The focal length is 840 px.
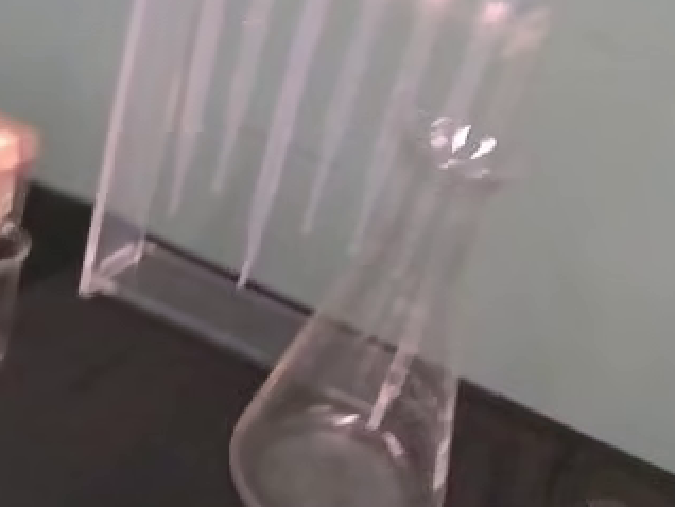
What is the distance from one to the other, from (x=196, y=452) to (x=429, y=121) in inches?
6.16

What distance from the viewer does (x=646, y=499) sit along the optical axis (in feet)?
1.25

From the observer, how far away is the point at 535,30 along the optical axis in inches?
12.51

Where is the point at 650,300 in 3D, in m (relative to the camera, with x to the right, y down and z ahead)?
(0.241, 0.036, 0.633)

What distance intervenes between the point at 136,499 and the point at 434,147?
0.529 ft

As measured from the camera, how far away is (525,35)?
1.032 ft

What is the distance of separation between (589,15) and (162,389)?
0.40m

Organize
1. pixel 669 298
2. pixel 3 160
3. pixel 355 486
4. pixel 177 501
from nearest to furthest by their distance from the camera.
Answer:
pixel 177 501
pixel 355 486
pixel 3 160
pixel 669 298

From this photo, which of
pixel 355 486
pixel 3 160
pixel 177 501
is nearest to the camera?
pixel 177 501

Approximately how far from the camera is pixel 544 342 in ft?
2.23

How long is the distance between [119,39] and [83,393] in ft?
1.54

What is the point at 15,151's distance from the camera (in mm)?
391

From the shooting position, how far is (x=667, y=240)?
612 mm

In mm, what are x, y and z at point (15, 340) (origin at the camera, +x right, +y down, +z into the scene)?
(-134, 36, 354)

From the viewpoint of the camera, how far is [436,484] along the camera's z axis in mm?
315

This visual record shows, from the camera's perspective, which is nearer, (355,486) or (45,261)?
(355,486)

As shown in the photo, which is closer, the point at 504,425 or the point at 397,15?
the point at 397,15

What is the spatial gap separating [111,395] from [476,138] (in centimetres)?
17.9

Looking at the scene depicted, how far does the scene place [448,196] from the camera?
26.4 centimetres

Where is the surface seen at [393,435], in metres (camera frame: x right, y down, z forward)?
(0.024, 0.076, 0.351)

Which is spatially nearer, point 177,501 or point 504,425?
point 177,501

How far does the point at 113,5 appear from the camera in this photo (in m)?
0.72

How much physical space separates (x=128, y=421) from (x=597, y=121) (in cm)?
41.5
